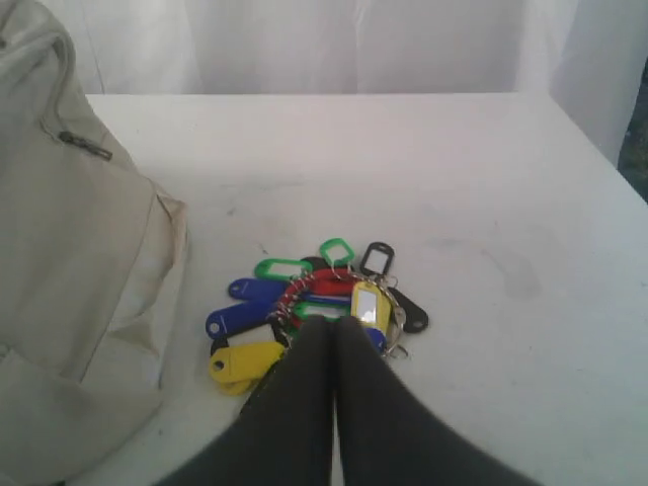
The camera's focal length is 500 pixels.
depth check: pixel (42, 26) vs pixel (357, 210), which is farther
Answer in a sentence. In terms of distance to the camera, between pixel (42, 26) and pixel (357, 210) the larger belongs to pixel (357, 210).
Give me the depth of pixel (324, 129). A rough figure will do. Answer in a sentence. Pixel (324, 129) sits 0.64 m from the camera.
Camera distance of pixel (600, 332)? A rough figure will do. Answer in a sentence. From where the picture was taken, pixel (600, 332) is about 0.34 m away.
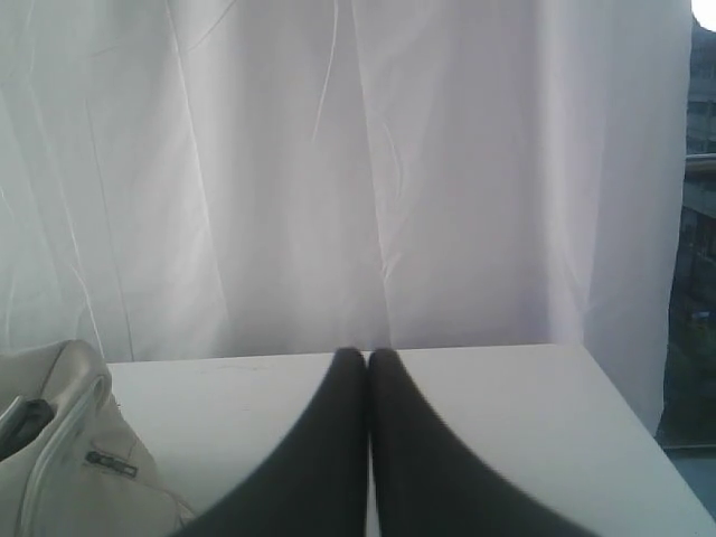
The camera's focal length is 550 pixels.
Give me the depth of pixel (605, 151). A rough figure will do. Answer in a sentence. Pixel (605, 151) sits 0.70 m from the camera.
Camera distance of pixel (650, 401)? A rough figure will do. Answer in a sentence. From where the picture was taken, pixel (650, 401) is about 0.79 m away.
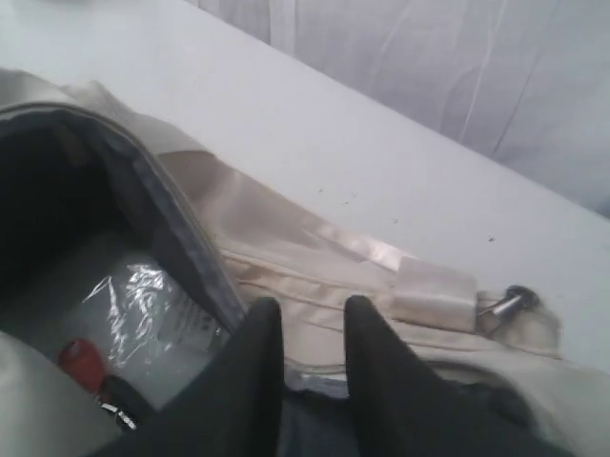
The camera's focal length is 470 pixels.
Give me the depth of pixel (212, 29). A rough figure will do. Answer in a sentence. Pixel (212, 29) sits 0.75 m from the camera.
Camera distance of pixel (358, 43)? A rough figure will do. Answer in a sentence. From where the picture was taken, pixel (358, 43) is about 0.68 m away.
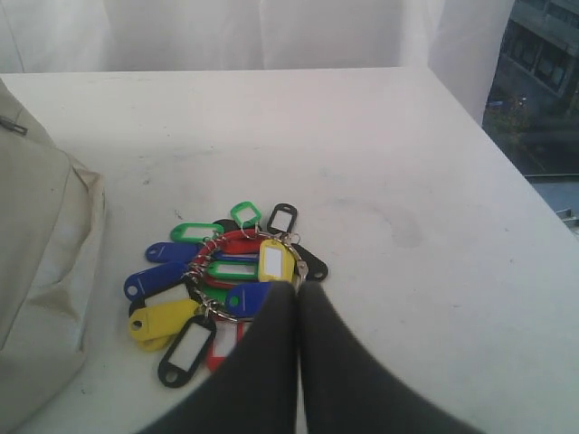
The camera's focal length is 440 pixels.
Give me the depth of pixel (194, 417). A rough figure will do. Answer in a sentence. Pixel (194, 417) sits 0.06 m from the camera.
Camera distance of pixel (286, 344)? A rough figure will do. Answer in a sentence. From where the picture was taken, pixel (286, 344) is about 0.09 m away.
